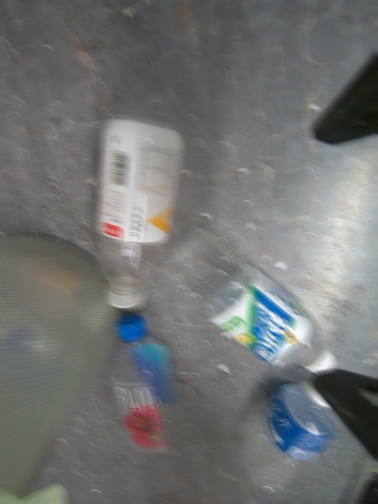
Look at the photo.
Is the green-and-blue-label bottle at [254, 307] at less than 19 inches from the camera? yes
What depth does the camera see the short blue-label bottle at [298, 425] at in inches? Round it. about 10 inches
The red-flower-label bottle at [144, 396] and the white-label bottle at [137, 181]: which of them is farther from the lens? the red-flower-label bottle
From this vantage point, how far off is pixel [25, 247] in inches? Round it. about 10 inches
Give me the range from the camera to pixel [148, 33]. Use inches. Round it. about 9 inches
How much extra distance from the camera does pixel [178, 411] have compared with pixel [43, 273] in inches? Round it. about 5 inches
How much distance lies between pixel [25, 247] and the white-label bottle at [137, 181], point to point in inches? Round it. about 6 inches
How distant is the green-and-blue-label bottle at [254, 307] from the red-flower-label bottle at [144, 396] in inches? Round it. about 6 inches
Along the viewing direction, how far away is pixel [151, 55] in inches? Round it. about 9 inches
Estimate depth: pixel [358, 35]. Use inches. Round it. about 8 inches
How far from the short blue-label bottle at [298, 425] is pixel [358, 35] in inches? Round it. about 15 inches
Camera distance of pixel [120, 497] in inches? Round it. about 17 inches
